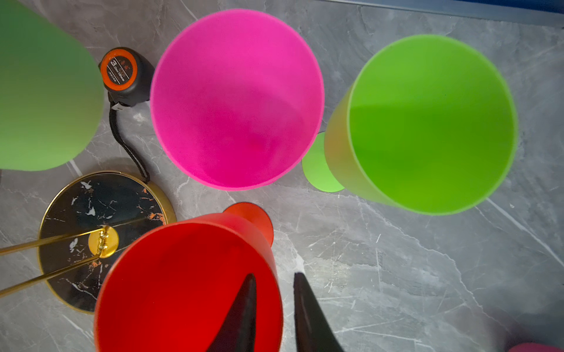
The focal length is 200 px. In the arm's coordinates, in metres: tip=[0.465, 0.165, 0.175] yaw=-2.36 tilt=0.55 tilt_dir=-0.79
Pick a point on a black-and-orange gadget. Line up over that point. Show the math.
Black-and-orange gadget: at (126, 70)
Going straight down, the gripper lands at: (277, 284)
Error right in the image ≈ -0.175 m
Error up in the image ≈ 0.169 m
Image right, in the arm's axes = (cos(yaw), sin(yaw)) = (cos(-2.36), sin(-2.36)) = (-0.710, -0.704)
Image up, in the arm's axes = (-sin(yaw), cos(yaw)) = (0.704, -0.710)
Move = error right × image right + error up × image up = -0.175 × (-0.710, -0.704) + 0.169 × (0.704, -0.710) = (0.243, 0.003) m
New position = tip + move = (0.465, 0.165) + (0.243, 0.003) = (0.708, 0.168) m
Length of the move = √(0.243² + 0.003²) = 0.243 m
Lined up to begin with (within 0.02 m)? 0.243 ≥ 0.02, so no
